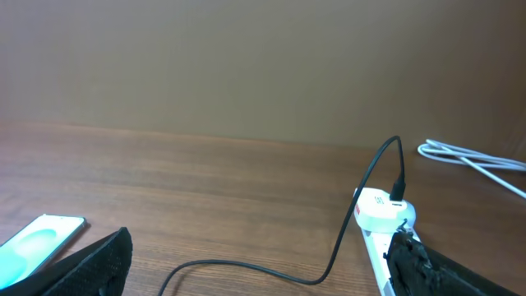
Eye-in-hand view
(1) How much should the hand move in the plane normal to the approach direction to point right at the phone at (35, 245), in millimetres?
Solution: 269 millimetres left and 166 millimetres down
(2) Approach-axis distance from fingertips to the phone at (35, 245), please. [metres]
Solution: 0.164 metres
